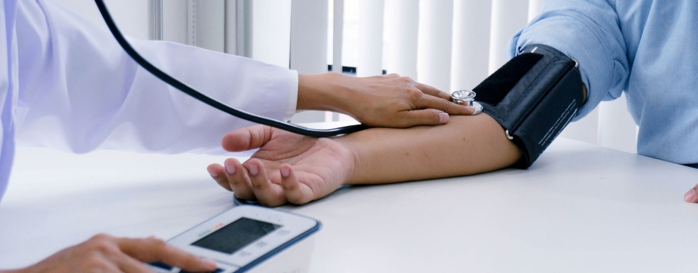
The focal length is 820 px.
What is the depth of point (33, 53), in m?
0.762
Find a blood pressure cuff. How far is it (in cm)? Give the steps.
Position in the image: (533, 97)
Opposite edges: (515, 166), (554, 49)
Apparent size = √((554 - 515)² + (166 - 49)²) = 123 px
True size ≈ 14.0 cm
Distance = focal length · true size / apparent size = 820 · 14.0 / 123 = 93.3 cm
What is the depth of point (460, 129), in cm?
90.2
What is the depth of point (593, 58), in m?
0.995
